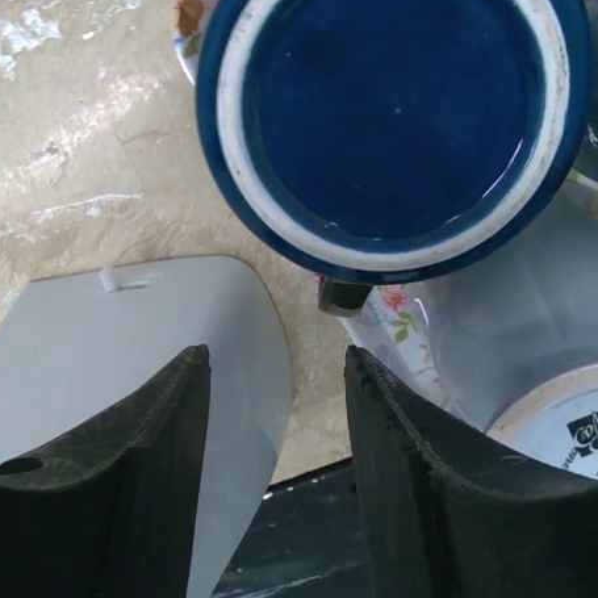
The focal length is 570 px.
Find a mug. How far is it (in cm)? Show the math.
Location: (393, 79)
Opposite edges: (201, 141), (580, 141)
Size in the image = 580 - 201 = 379 px
Real size ≈ 7.3 cm
Distance from the camera = focal length · real size / size in the image = 570 · 7.3 / 379 = 11.0 cm
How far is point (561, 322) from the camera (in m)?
0.141
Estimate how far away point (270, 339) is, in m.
0.233
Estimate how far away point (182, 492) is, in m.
0.109
